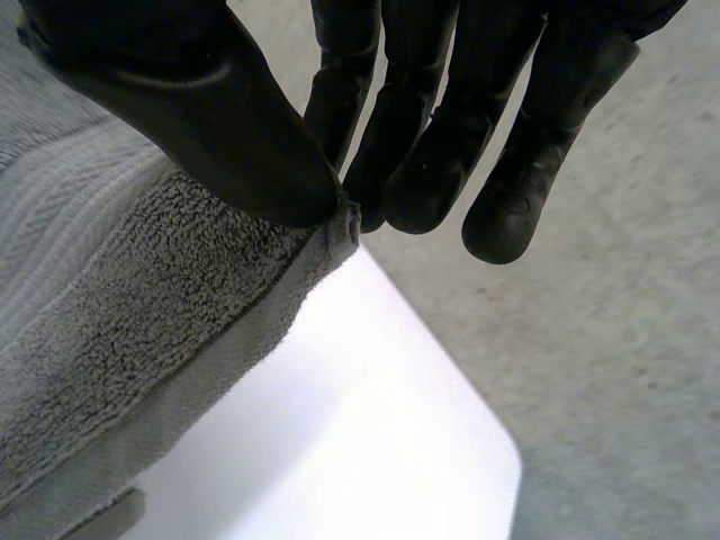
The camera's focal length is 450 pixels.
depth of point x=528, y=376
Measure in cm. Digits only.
65.5
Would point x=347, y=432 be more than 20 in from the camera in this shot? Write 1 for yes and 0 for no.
0
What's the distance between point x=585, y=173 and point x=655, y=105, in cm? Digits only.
10.4
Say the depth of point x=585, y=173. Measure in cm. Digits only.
56.7
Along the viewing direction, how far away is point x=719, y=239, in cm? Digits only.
52.0
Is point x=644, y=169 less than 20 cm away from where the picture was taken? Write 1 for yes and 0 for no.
0
